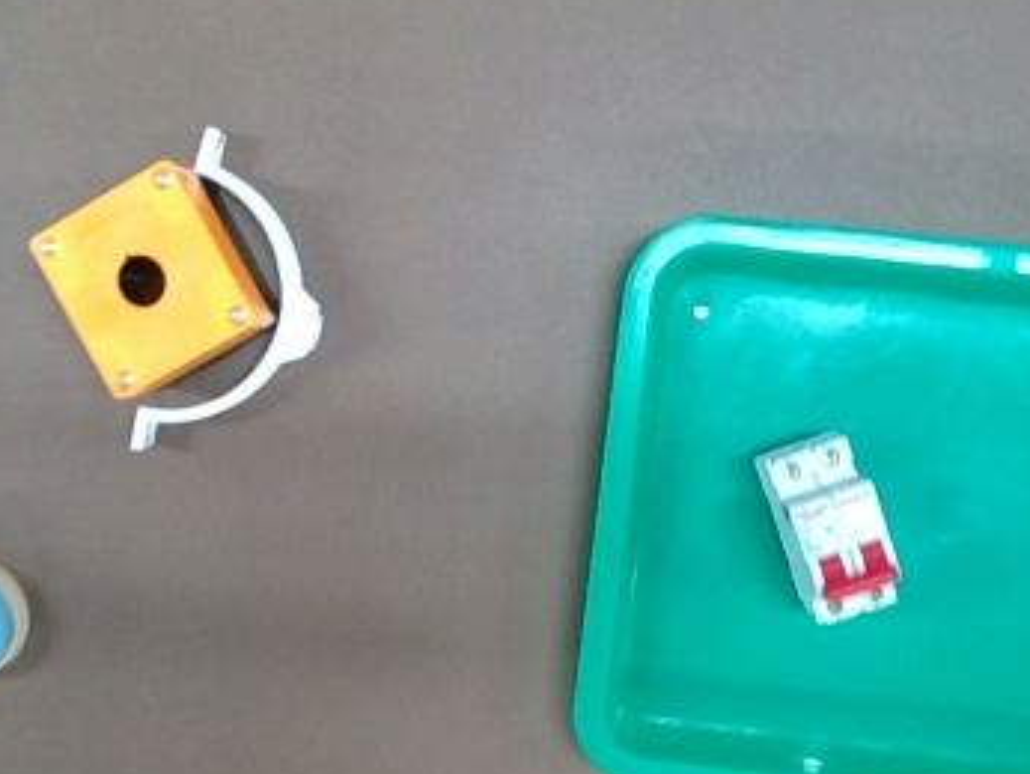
> Let's figure out how wide the white circuit breaker @ x=826, y=513 is. (in cm)
Approximately 4 centimeters.
> Quick question, how long is the white circuit breaker @ x=826, y=513 in cm?
Approximately 8 centimeters.
> How far does the white circuit breaker @ x=826, y=513 lie from the point of view of this shot in cm?
Approximately 48 centimeters.
